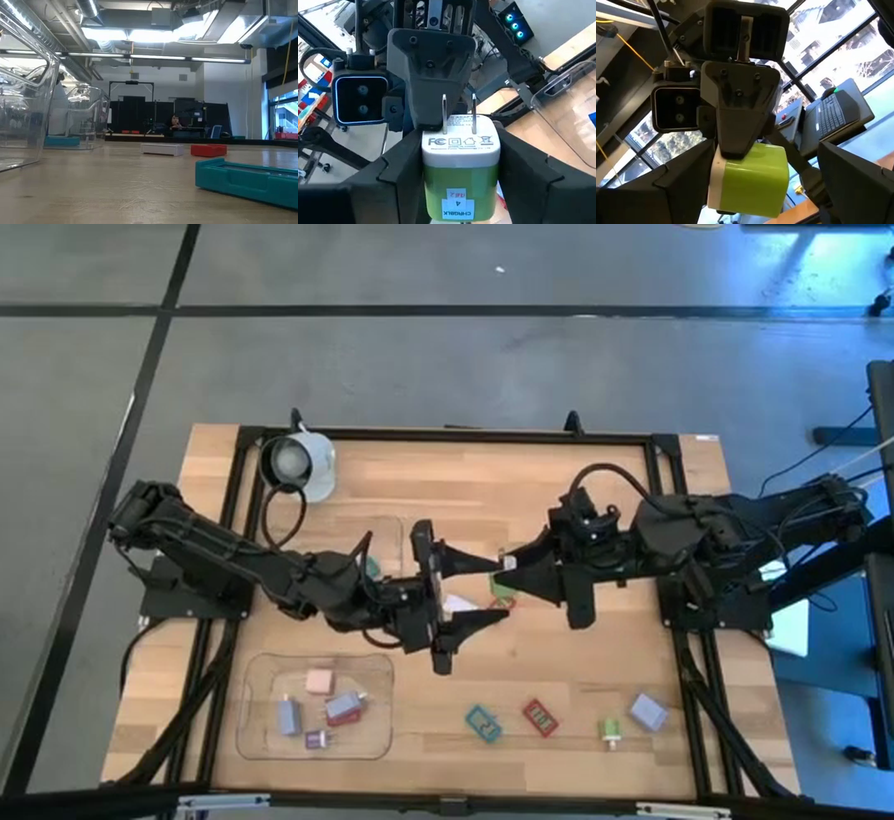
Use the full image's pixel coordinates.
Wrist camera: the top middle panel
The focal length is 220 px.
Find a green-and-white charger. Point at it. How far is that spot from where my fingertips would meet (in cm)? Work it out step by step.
Where the fingertips would meet: pixel (460, 138), depth ≈ 10.9 cm
Green-and-white charger: pixel (460, 170), depth ≈ 8.9 cm
Forward = object depth − fingertip depth = 8.9 − 10.9 = -2.0 cm
Right of the fingertips ≈ -0.2 cm
Down from the fingertips ≈ 1.0 cm
Straight-line distance = √(forward² + right² + down²) = √((-2.0)² + (-0.2)² + 1.0²) = 2.2 cm
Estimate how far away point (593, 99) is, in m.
0.559
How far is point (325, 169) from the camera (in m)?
4.314
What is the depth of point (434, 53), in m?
0.151
